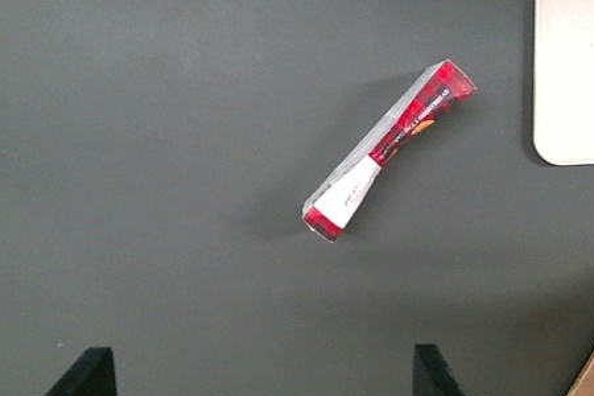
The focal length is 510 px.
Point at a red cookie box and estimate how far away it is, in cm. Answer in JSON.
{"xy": [388, 151], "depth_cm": 49.4}
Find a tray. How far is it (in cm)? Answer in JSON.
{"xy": [559, 61], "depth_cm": 58.4}
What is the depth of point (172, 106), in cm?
59.8
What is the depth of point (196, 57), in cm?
58.9
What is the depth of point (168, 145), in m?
0.604
